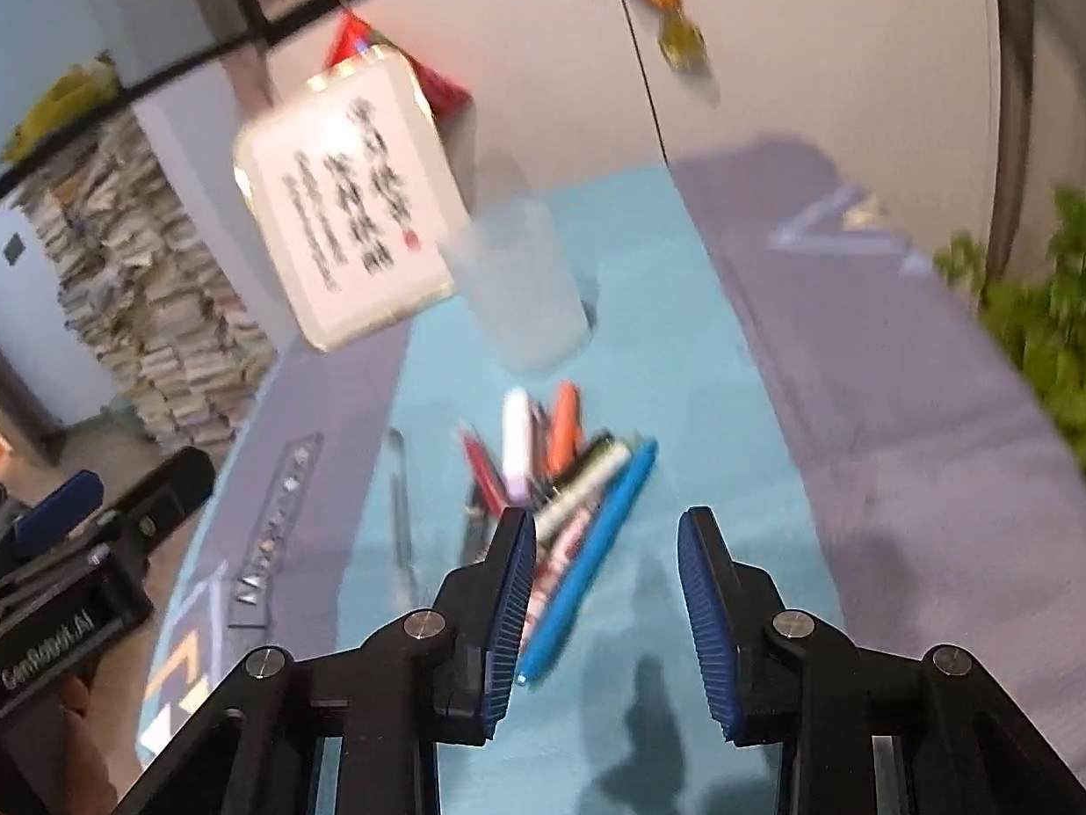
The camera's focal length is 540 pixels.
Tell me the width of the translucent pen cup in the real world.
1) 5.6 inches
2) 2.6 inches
2)
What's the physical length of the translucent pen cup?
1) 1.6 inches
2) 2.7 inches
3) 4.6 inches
3)
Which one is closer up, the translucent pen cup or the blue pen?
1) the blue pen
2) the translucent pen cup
1)
